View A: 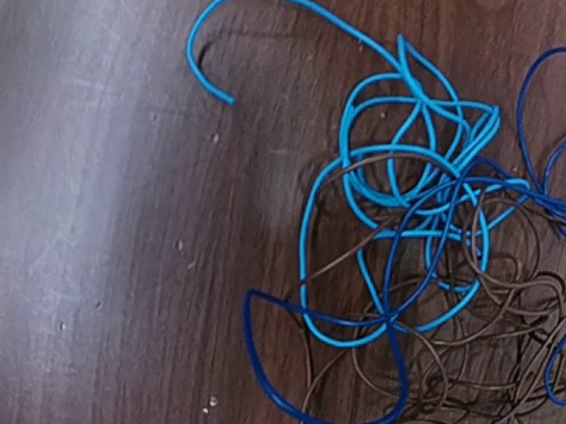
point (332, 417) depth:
18.5 cm
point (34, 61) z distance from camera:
17.4 cm
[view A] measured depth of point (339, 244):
18.3 cm
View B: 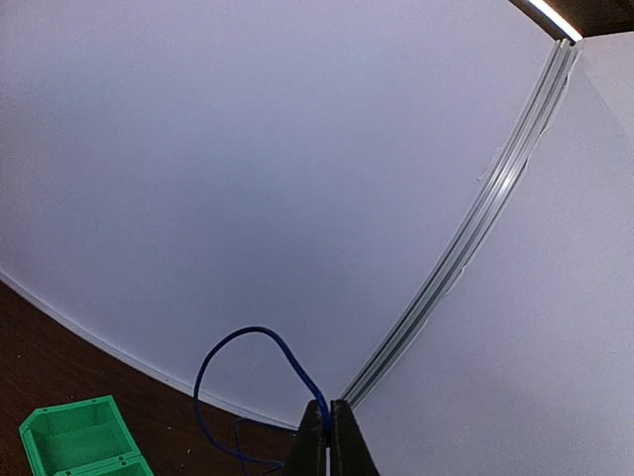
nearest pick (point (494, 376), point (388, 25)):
point (494, 376)
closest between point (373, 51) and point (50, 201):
point (373, 51)
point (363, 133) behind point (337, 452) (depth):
41.9 cm
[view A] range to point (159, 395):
18.0 cm
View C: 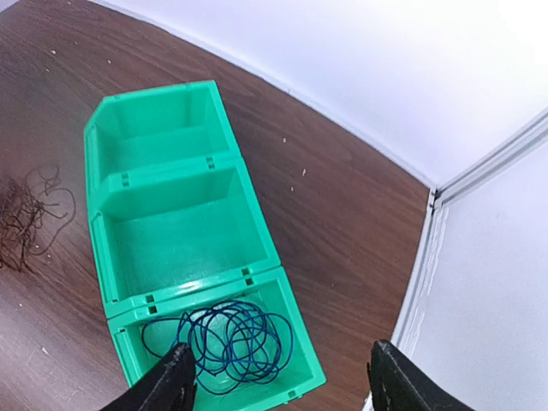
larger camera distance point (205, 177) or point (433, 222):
point (433, 222)
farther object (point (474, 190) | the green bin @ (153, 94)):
point (474, 190)
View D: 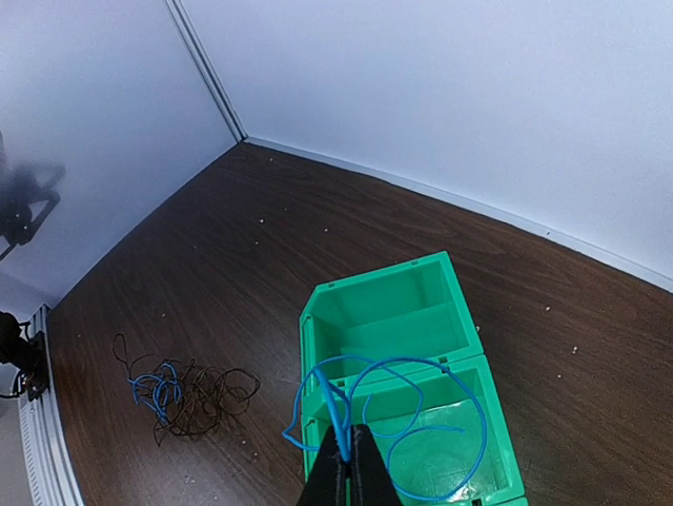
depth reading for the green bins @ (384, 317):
40.5 cm
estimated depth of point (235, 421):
37.5 cm
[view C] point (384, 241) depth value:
41.0 cm
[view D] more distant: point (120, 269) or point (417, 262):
point (120, 269)
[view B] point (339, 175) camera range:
50.6 cm
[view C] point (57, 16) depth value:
42.2 cm
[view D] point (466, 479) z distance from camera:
25.8 cm
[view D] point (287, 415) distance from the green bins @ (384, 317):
15.8 cm
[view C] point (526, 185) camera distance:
31.4 cm
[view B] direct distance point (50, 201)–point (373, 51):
65.4 cm
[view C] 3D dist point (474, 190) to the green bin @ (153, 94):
52.1 cm
